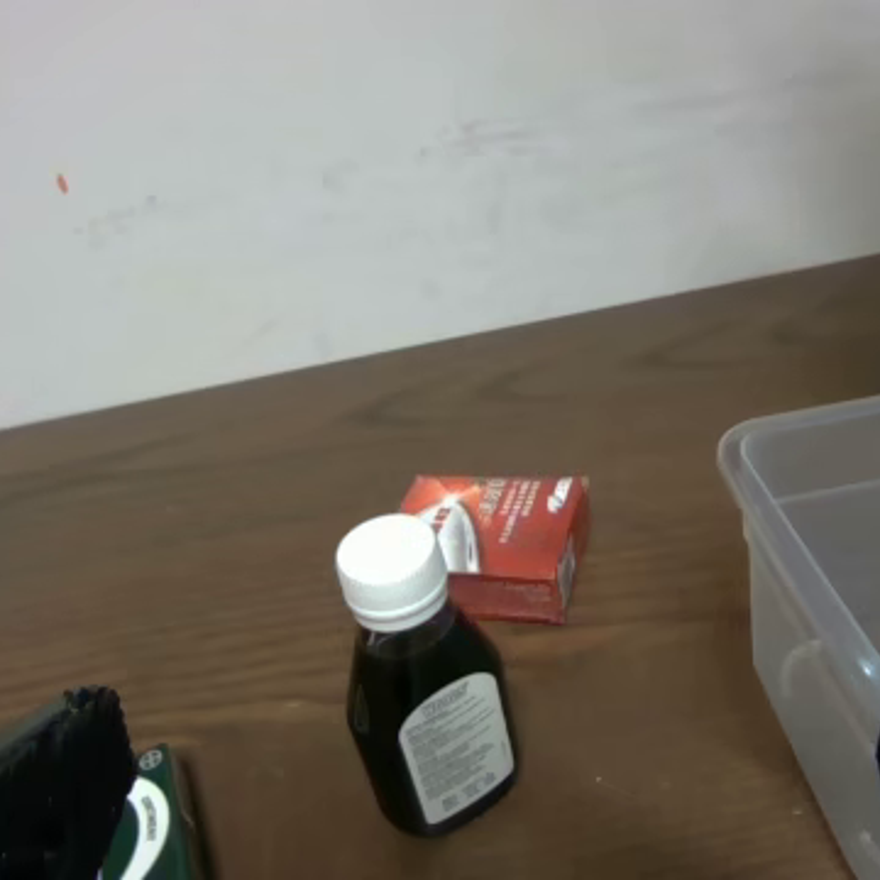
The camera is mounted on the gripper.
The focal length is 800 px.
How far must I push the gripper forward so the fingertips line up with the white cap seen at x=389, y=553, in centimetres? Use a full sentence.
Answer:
The remaining forward travel before the fingers are even with the white cap seen at x=389, y=553 is 11cm.
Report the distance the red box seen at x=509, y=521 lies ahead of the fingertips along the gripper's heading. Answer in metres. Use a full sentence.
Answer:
The along-axis distance from the fingertips to the red box seen at x=509, y=521 works out to 0.23m.
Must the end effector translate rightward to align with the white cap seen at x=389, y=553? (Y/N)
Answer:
N
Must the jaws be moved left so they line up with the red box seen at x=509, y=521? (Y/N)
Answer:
N
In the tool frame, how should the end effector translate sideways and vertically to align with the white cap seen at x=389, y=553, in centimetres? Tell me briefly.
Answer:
Go 3cm to the left and 5cm down.
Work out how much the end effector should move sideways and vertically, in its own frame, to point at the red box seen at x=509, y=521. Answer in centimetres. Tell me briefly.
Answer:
It's 1cm to the right and 11cm down.
